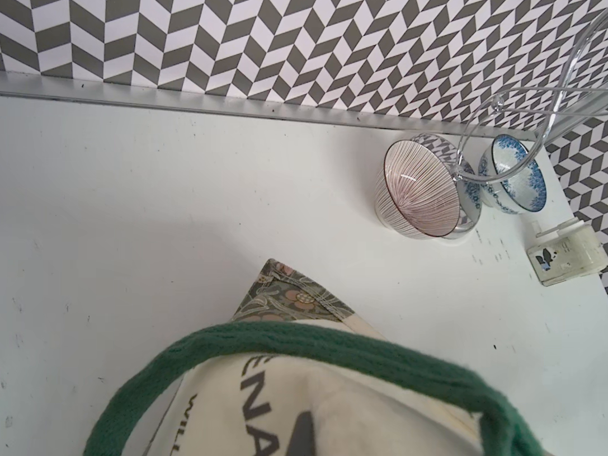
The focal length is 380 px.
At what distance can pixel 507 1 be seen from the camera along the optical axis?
0.478 meters

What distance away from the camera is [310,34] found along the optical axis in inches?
16.32

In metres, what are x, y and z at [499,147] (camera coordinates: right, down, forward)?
(0.296, -0.113, 0.610)

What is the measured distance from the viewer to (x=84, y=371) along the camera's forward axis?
265mm

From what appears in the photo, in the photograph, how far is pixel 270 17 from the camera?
0.378 meters

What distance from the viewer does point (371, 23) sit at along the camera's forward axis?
432 millimetres

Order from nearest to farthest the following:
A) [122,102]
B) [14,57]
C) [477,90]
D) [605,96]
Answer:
[14,57] < [122,102] < [477,90] < [605,96]

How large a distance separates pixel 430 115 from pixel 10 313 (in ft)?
2.031

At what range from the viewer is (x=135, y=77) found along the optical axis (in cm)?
37.5

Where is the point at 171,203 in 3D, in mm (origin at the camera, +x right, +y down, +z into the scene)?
(-132, -22, 365)

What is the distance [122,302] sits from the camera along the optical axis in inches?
11.86

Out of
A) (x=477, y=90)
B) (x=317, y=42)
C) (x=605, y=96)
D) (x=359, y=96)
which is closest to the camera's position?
(x=317, y=42)

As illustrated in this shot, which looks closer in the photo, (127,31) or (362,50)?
(127,31)

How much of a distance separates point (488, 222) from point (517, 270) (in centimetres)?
8.3

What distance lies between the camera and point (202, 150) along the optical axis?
0.406 m

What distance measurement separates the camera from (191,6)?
1.106ft

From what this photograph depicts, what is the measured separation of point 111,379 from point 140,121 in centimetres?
23.7

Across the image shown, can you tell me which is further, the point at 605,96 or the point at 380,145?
the point at 605,96

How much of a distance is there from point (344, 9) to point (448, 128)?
36.0 cm

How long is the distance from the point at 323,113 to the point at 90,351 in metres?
0.390

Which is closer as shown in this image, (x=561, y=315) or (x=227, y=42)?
(x=227, y=42)

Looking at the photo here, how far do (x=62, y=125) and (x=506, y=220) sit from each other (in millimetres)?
651

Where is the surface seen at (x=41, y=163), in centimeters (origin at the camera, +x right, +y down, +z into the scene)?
(-22.8, -5.2, 30.8)
